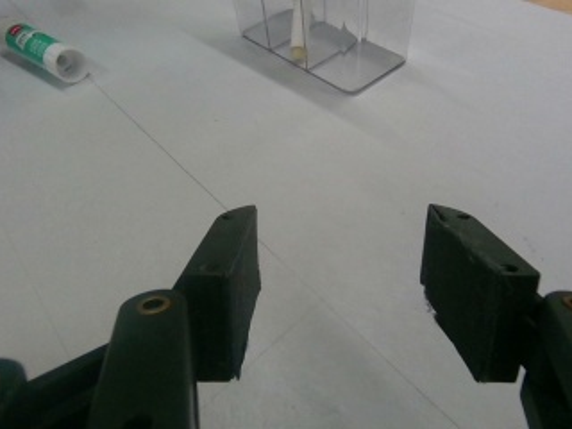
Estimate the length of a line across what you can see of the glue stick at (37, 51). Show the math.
Actual span ≈ 2.2 cm
Endpoints: (32, 62), (47, 36)
Span in the image = √((47 − 32)² + (62 − 36)²) = 30 px
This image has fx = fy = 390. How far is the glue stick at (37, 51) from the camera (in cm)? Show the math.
Distance from the camera = focal length × actual span ÷ span in the image = 390 × 2.2 ÷ 30 = 28.6 cm
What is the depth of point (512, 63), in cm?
26.3
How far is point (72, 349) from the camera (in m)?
0.16
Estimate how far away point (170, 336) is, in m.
0.06
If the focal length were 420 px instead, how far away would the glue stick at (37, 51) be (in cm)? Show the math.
Distance from the camera = focal length × actual span ÷ span in the image = 420 × 2.2 ÷ 30 = 30.8 cm
